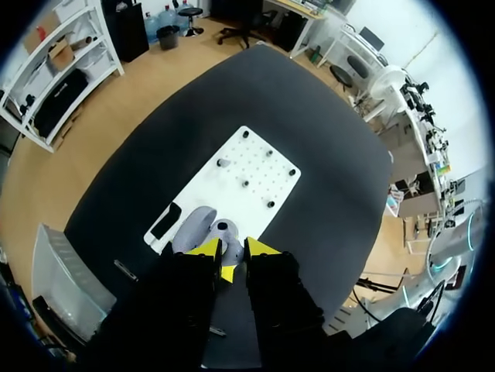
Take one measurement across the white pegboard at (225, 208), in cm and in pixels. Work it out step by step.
True size ≈ 15.9 cm
Opposite edges: (192, 179), (258, 237)
Size in the image = √((258 − 192)² + (237 − 179)²) = 88 px
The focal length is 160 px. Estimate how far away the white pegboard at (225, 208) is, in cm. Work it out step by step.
Depth = focal length × true size ÷ size in the image = 160 × 15.9 ÷ 88 = 28.9 cm
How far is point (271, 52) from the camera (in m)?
0.439
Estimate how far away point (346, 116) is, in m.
0.420
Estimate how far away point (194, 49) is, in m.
1.387
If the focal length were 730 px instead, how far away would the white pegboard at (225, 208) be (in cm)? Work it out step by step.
Depth = focal length × true size ÷ size in the image = 730 × 15.9 ÷ 88 = 131.9 cm
